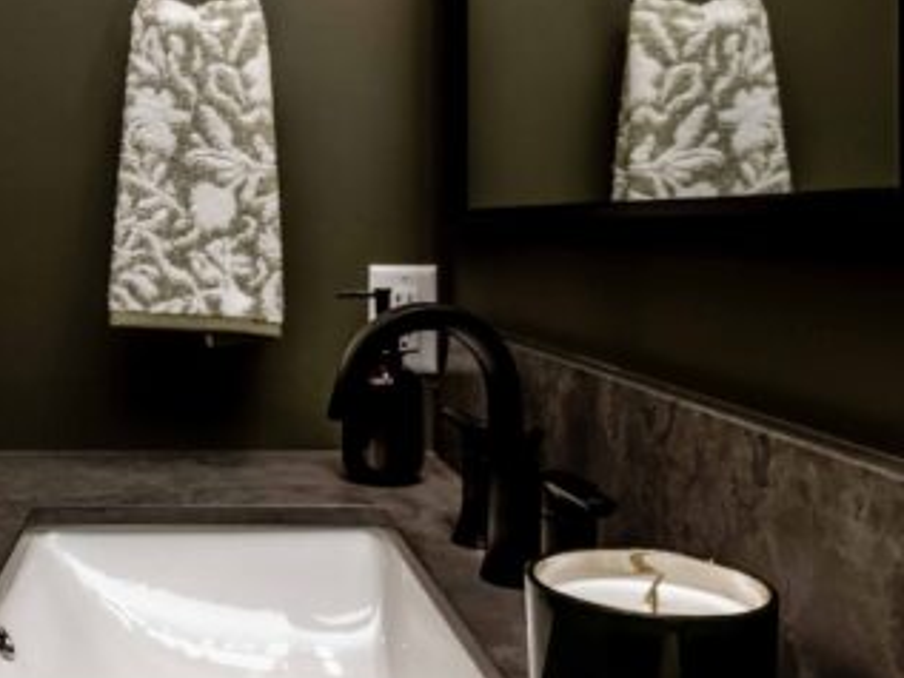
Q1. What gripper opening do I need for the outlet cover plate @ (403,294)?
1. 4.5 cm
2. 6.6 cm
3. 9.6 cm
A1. 2

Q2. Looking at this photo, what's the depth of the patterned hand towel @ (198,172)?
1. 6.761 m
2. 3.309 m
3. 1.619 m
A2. 3

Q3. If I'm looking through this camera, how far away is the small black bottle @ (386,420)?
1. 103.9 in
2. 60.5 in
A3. 2

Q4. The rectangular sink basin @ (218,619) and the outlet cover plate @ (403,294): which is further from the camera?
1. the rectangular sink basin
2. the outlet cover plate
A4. 2

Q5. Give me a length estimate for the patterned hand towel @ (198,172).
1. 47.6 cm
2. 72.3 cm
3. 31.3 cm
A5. 3

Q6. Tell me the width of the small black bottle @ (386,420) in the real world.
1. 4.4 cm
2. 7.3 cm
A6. 2

